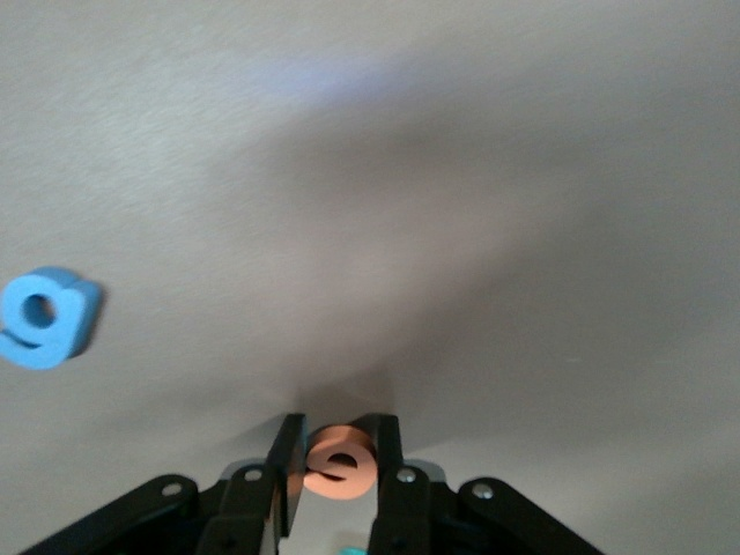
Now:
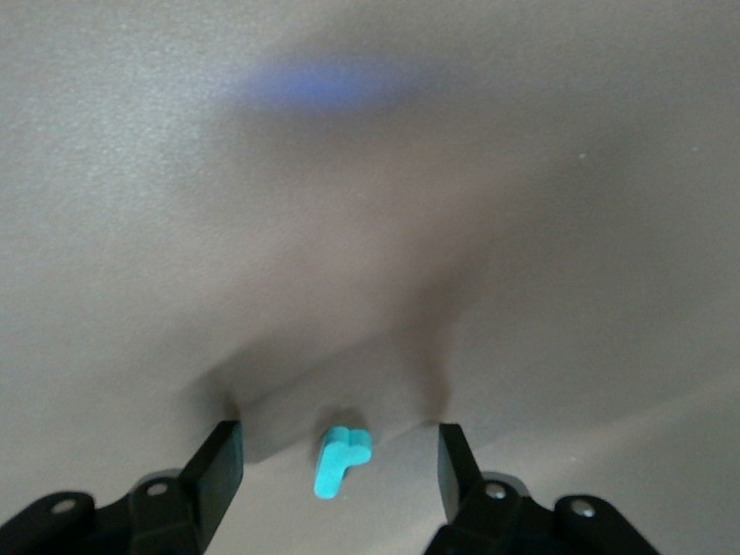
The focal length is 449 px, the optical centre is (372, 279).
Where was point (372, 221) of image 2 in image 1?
[399, 394]
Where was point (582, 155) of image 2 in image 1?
[574, 359]
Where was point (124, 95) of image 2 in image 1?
[215, 287]
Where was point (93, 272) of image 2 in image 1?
[166, 411]
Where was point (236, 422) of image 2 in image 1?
on the gripper
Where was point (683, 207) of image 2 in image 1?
[654, 403]
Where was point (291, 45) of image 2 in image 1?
[352, 265]
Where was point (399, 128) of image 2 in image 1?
[429, 329]
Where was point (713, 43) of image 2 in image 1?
[681, 289]
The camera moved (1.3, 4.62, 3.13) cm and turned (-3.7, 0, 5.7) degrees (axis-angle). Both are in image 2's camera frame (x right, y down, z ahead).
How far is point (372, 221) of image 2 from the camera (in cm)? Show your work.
In image 1: (399, 394)
Lens distortion: small
With the camera's turn undone = (399, 394) rotated by (3.7, 0, -5.7) degrees = (408, 360)
Parallax in y = 360 − 221 = 139 px
Pixels from centre = 360 − 279 = 81 px
Depth = (focal length × move down − pixels from centre × move ahead) ÷ parallax = (449 × 4.62 − 81 × 3.13) ÷ 139 = (2074.38 − 253.53) ÷ 139 = 1820.85 ÷ 139 = 13.1 cm
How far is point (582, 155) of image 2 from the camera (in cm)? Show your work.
In image 1: (574, 359)
Lens distortion: small
With the camera's turn undone = (574, 359) rotated by (3.7, 0, -5.7) degrees = (578, 309)
Parallax in y = 309 − 155 = 154 px
Pixels from centre = 309 − 279 = 30 px
Depth = (focal length × move down − pixels from centre × move ahead) ÷ parallax = (449 × 4.62 − 30 × 3.13) ÷ 154 = (2074.38 − 93.9) ÷ 154 = 1980.48 ÷ 154 = 12.9 cm
